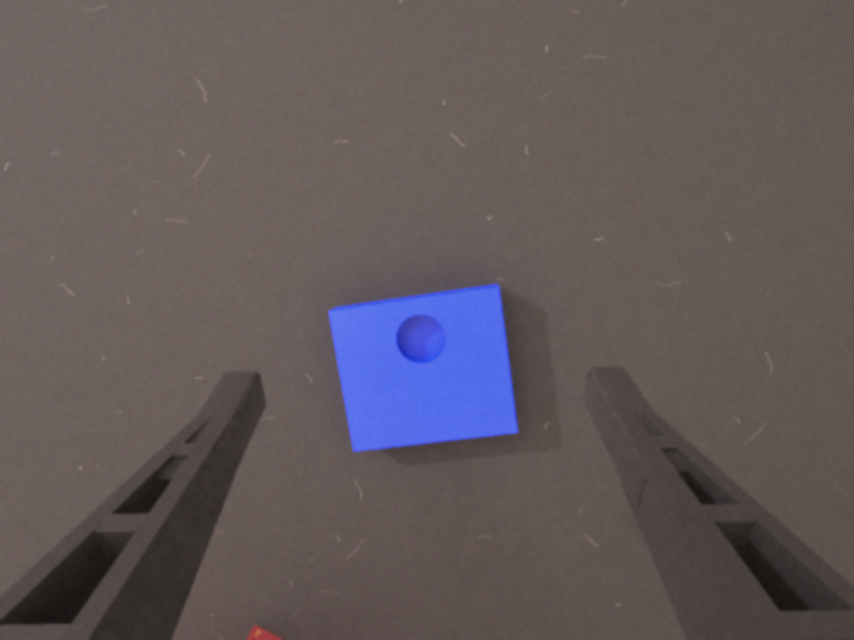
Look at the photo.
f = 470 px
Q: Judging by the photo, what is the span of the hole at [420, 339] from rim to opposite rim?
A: around 0.019 metres
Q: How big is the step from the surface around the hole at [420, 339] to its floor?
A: around 0.008 metres
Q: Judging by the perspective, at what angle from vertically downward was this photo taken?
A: around 9 degrees
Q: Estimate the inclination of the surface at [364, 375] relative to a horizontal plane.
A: around 0 degrees
